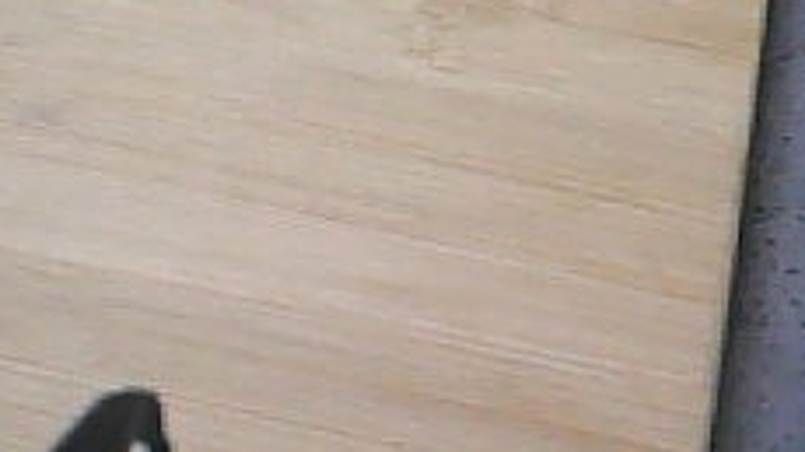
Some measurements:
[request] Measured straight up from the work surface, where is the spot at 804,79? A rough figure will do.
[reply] It's 0 cm up.
